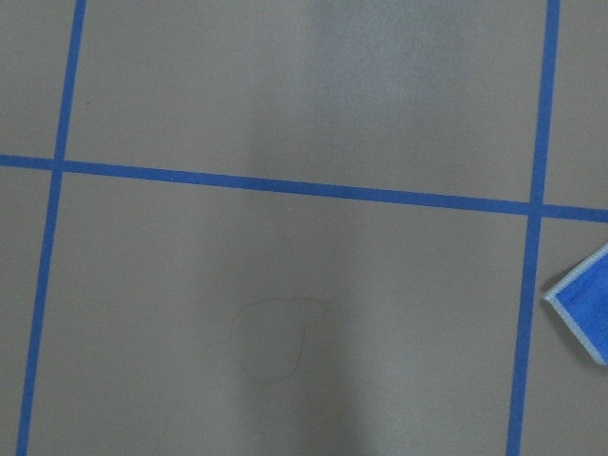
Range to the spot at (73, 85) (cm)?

38.9

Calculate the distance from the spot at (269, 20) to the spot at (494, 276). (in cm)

28.0

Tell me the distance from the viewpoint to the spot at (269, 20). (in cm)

37.1

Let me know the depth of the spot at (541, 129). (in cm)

34.3

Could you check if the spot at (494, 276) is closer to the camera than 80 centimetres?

Yes.

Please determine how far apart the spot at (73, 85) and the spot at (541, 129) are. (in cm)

39.7

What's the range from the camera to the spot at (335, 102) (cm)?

36.2

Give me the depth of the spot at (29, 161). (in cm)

39.1

